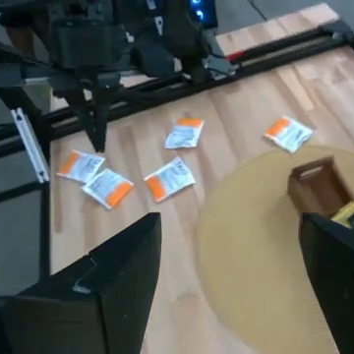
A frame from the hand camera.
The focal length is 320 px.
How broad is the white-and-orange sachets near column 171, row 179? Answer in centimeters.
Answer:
My estimate is 8.4 cm.
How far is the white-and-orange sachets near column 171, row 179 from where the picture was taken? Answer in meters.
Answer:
Depth: 0.601 m.
